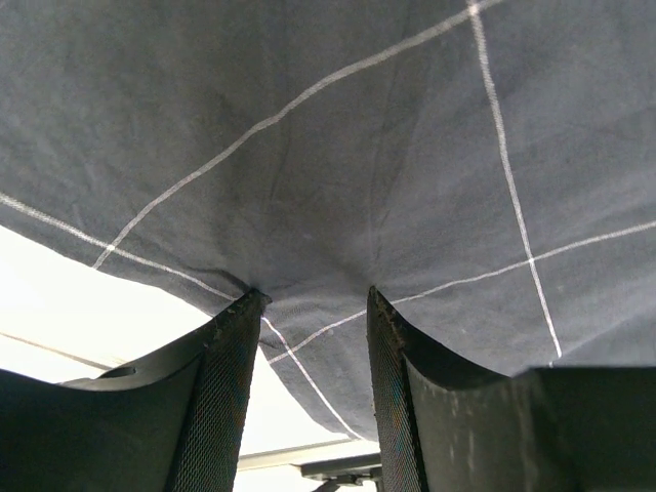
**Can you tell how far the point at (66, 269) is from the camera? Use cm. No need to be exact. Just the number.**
13

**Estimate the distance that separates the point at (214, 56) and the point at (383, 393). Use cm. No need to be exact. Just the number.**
9

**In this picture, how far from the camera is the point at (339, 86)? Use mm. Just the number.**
82

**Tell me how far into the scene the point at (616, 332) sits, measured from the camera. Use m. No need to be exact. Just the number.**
0.17

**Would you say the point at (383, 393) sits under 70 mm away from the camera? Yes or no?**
no

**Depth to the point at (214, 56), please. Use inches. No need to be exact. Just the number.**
3

